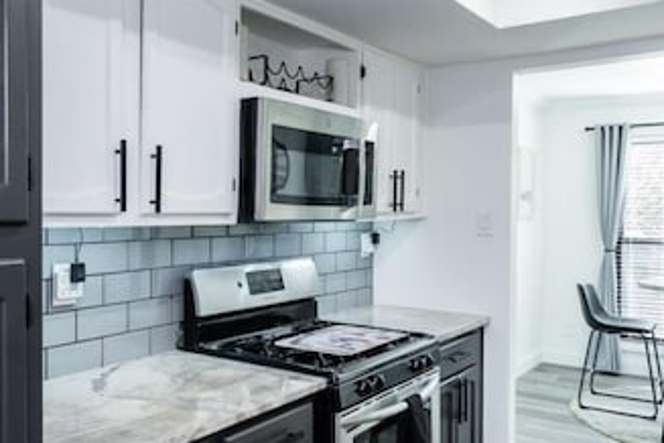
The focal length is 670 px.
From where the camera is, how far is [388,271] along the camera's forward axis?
3.71 meters

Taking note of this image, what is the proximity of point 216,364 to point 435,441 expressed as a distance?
1075 mm

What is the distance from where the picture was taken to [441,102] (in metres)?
3.58

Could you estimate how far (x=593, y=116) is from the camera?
5985mm

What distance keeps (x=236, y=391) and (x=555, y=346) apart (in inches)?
195

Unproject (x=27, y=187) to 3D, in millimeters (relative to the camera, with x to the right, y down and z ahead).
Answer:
(-602, -66, 1268)

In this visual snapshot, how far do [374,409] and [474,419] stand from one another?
1202 millimetres

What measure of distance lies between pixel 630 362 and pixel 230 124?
4.82 m

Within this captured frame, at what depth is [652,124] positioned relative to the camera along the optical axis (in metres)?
5.74

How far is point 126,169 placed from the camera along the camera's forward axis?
6.05 feet

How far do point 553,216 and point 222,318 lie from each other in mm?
4464

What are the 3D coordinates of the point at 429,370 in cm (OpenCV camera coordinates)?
(37, 59, 272)

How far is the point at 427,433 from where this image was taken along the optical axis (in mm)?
2636

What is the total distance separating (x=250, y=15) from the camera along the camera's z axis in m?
2.53

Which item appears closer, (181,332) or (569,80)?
(181,332)

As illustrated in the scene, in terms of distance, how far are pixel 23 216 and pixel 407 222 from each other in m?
2.59

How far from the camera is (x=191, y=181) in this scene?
207 centimetres

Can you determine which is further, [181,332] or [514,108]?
[514,108]

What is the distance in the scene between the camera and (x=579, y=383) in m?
5.47

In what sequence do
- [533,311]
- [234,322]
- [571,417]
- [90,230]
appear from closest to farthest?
[90,230]
[234,322]
[571,417]
[533,311]

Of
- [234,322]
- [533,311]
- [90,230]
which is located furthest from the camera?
[533,311]

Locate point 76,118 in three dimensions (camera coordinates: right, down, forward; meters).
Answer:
(-0.67, -0.27, 1.70)

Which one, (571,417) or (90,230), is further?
(571,417)
